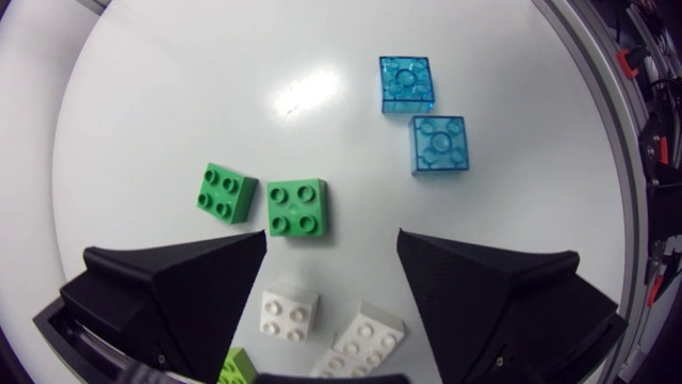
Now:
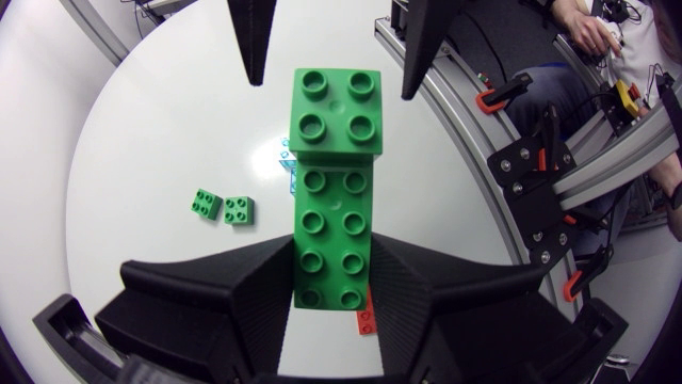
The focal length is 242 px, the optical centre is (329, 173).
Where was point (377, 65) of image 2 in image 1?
out of view
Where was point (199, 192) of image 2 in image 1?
[210, 172]
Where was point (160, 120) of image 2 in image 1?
[145, 57]
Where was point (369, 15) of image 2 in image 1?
out of view
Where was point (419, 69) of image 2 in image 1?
moved
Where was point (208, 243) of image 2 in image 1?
hidden
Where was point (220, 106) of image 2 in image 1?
[239, 16]
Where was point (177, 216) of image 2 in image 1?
[176, 212]
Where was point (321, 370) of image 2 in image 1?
out of view
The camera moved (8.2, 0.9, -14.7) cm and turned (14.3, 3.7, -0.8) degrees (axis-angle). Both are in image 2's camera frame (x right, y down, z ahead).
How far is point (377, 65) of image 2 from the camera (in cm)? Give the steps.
Match in image 1: out of view, so can't triangulate
Depth by eye ≈ 34.2 cm
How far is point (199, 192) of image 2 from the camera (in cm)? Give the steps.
Match in image 1: (210, 172)
Lens distortion: too large to triangulate
Depth by eye ≈ 28.2 cm
